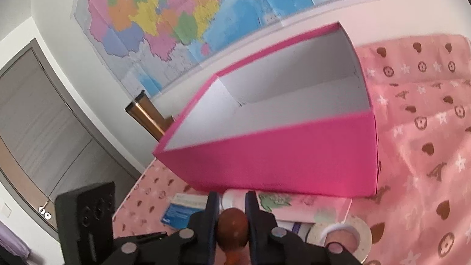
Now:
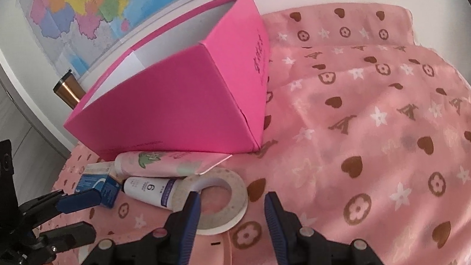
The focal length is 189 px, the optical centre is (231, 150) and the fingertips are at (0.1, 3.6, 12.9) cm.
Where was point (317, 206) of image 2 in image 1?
[420, 244]
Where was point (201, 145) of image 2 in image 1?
[323, 189]
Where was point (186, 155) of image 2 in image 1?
[315, 201]
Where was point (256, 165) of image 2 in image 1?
[376, 211]
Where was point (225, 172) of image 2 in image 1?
[351, 217]
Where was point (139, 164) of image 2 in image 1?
[263, 206]
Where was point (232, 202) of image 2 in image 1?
[361, 245]
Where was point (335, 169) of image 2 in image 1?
[433, 213]
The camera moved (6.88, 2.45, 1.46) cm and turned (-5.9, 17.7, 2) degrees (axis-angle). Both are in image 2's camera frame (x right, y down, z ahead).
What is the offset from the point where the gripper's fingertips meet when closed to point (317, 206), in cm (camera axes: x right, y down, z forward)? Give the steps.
In image 1: (420, 244)
Lens distortion: too large to triangulate
Estimated depth ≈ 11.7 cm
Right of the camera ≈ 6.0 cm
Down from the camera ≈ 3.8 cm
From the fingertips = (right, down, depth) - fingertips = (6.0, 3.8, 11.7) - (0.1, 3.6, 12.9) = (5.9, 0.2, -1.2) cm
Is that point where the fingertips would close? no
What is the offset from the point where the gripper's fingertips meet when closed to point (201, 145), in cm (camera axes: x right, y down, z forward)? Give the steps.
In image 1: (323, 189)
Lens distortion: too large to triangulate
Estimated depth ≈ 17.6 cm
Right of the camera = (x - centre x) · depth / focal length = (201 - 231) · 17.6 / 189 = -2.8 cm
Down from the camera = (y - centre y) · depth / focal length = (145 - 150) · 17.6 / 189 = -0.5 cm
From the fingertips = (right, down, depth) - fingertips = (-2.8, -0.5, 17.6) - (0.1, 3.6, 12.9) = (-2.9, -4.1, 4.7) cm
Is that point where the fingertips would close? no
